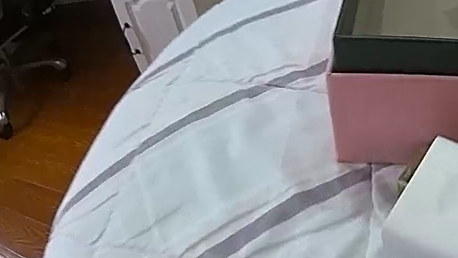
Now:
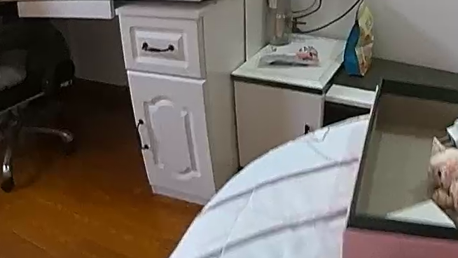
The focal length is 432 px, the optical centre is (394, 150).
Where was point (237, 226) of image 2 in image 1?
[164, 108]
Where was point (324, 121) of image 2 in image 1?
out of view
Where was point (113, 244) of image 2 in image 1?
hidden
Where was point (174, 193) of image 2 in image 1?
hidden
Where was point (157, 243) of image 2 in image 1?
hidden
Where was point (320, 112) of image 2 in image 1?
out of view
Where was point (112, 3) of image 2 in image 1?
out of view
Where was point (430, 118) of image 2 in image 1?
out of view
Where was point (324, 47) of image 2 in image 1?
out of view
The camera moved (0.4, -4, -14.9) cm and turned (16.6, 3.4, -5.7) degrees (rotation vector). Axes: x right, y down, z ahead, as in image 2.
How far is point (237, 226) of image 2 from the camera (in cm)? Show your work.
Match in image 1: (164, 108)
Lens distortion: too large to triangulate
Estimated depth: about 33.2 cm
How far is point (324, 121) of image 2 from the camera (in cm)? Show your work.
Match in image 1: out of view, so can't triangulate
Estimated depth: about 128.5 cm
